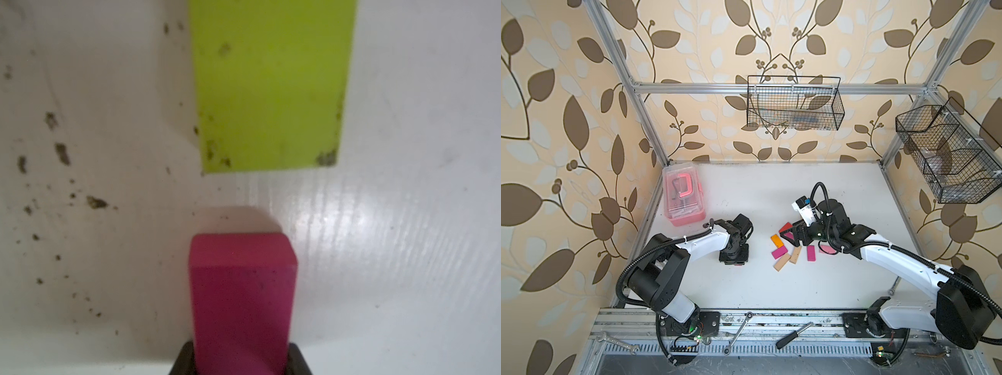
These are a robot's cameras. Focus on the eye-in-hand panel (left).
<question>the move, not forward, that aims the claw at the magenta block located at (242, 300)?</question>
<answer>Right: 0.0 centimeters, up: 3.8 centimeters</answer>
